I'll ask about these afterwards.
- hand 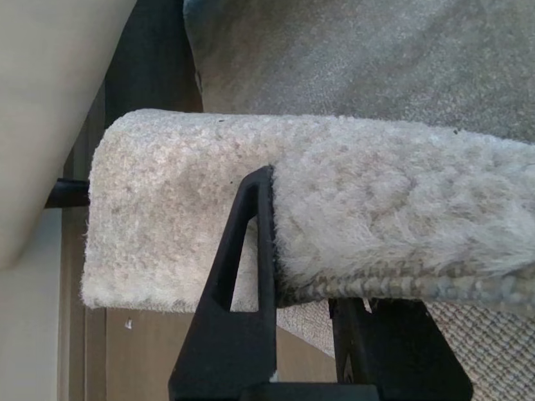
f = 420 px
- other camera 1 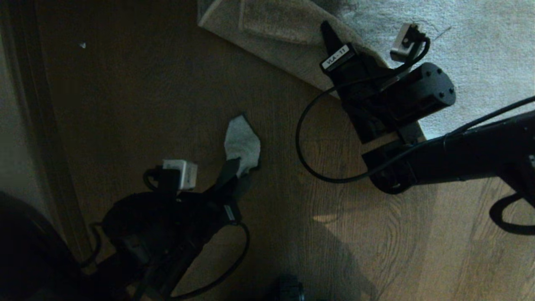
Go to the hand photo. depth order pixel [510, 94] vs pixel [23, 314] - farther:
Pixel [23, 314]
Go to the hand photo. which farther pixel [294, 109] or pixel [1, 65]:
Pixel [294, 109]
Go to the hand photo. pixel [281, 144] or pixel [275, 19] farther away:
Pixel [275, 19]
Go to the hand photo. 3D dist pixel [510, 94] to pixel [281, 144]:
150 millimetres
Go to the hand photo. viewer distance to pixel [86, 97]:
321 millimetres
